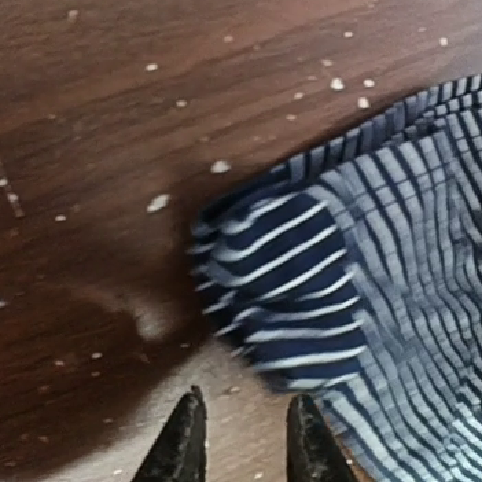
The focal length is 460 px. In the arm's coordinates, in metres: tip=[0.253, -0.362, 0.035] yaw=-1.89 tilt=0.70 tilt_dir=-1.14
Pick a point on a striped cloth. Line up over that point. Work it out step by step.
Striped cloth: at (452, 269)
Spot straight below the gripper: (199, 374)
Offset right in the image ≈ 0.089 m
Offset up in the image ≈ 0.021 m
Image right, in the arm's axes = (cos(yaw), sin(yaw)) = (cos(-1.89), sin(-1.89)) = (-0.314, -0.949)
Image up, in the arm's axes = (-sin(yaw), cos(yaw)) = (0.949, -0.314)
Move = offset right × image right + offset up × image up = 0.089 × (-0.314, -0.949) + 0.021 × (0.949, -0.314) = (-0.008, -0.091) m
Target = tip + move = (0.253, -0.362) + (-0.008, -0.091) = (0.245, -0.453) m
Distance to move = √((-0.008)² + (-0.091)²) = 0.091 m
Lined up before the move (within 0.02 m)? 0.091 ≥ 0.02, so no
